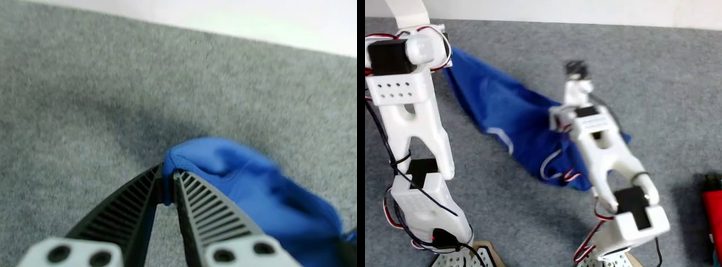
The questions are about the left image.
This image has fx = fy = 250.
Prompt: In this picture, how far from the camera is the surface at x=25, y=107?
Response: Close to 32.7 cm.

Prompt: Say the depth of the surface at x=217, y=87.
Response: Maybe 35.5 cm.

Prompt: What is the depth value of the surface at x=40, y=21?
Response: Somewhere near 35.6 cm.

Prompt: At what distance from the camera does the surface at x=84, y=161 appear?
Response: That's 31.8 cm.

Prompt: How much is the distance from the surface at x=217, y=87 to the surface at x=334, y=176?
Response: Estimated: 19.3 cm.

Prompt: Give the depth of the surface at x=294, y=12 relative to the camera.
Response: Roughly 34.7 cm.

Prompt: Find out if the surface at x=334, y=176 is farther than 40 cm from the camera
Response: No.

